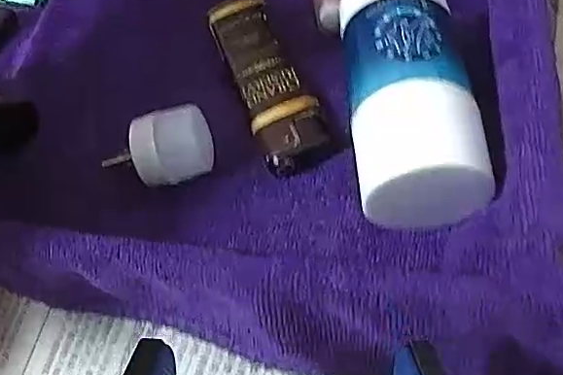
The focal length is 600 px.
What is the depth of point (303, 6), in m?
0.222
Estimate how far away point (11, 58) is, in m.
0.254
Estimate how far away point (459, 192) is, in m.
0.147
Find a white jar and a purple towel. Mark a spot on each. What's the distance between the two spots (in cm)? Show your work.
White jar: pixel (420, 150), depth ≈ 14.2 cm
Purple towel: pixel (242, 259), depth ≈ 14.0 cm
Gap across the image ≈ 5.0 cm
Depth gap = 14.2 − 14.0 = 0.2 cm
Total distance = √(gap across the image² + depth gap²) = √(5.0² + 0.2²) = 5.0 cm
